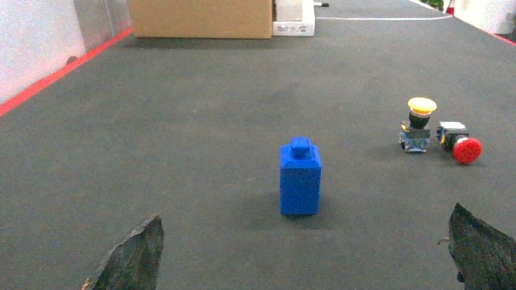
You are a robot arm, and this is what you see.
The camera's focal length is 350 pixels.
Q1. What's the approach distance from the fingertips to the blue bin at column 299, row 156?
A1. ~26.3 centimeters

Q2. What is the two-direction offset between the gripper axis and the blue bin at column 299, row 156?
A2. right by 2.1 centimeters; down by 13.7 centimeters

